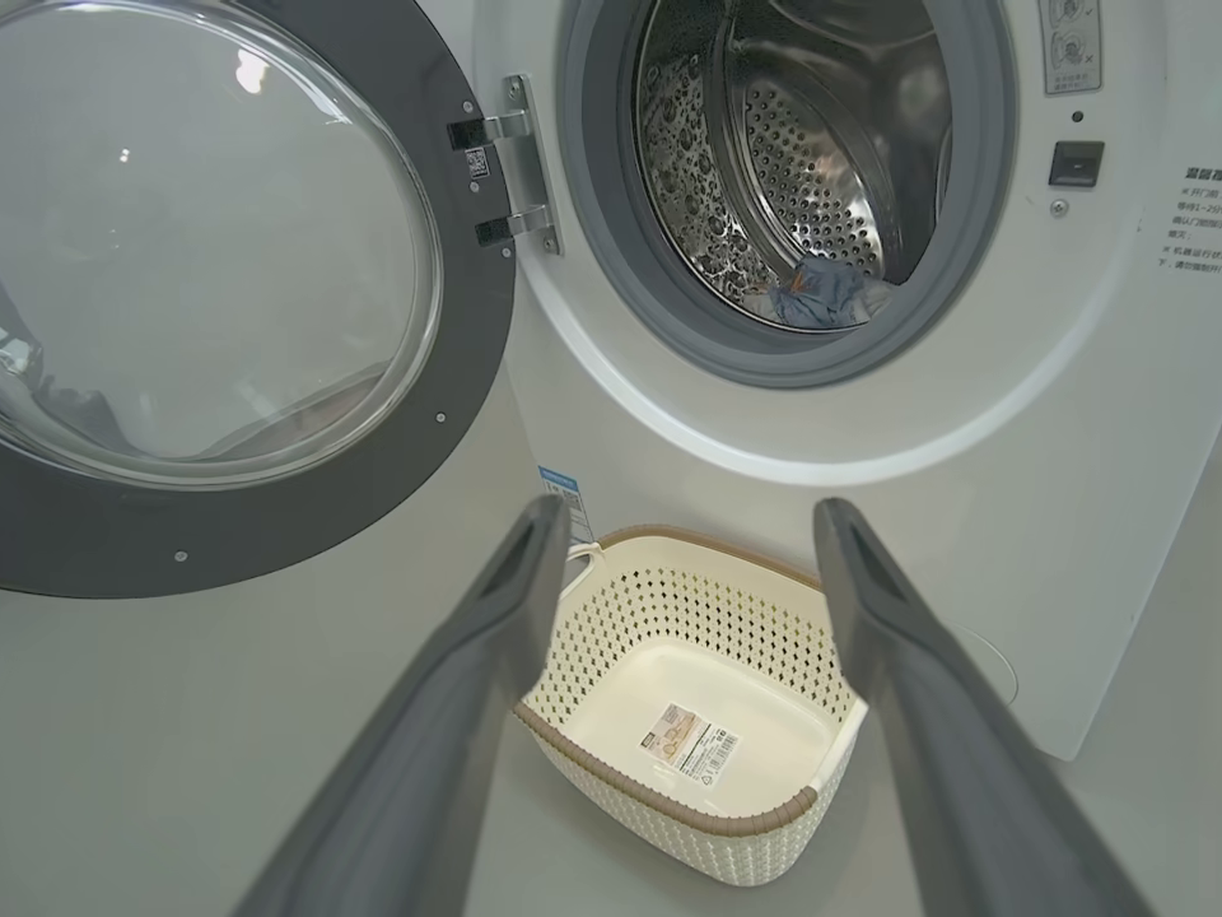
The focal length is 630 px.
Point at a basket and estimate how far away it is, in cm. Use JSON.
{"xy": [694, 711], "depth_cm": 62.0}
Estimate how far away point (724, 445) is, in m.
0.56
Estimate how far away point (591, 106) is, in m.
0.48
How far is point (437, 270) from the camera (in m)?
0.45
